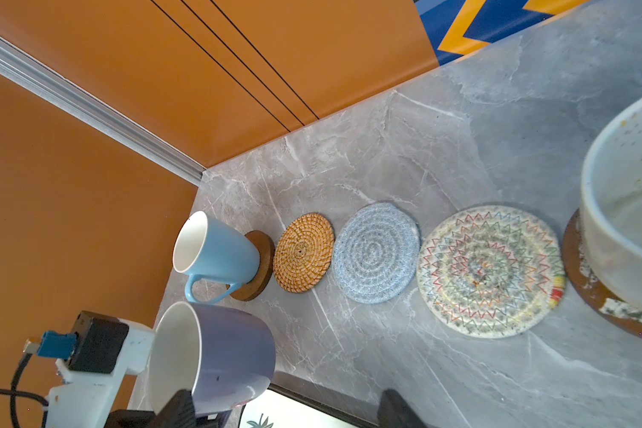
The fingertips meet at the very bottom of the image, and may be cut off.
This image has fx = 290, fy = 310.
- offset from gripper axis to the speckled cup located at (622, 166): Right: 18.1 cm / up: 5.1 cm.
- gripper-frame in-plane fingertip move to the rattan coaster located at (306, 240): Right: 2.7 cm / down: 9.0 cm.
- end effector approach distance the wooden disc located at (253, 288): 29.4 cm.
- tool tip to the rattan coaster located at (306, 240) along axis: 29.0 cm.
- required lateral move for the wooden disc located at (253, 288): Left.
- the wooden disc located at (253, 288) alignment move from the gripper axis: Left: 5.2 cm / down: 16.7 cm.
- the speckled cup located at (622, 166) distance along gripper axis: 9.1 cm.
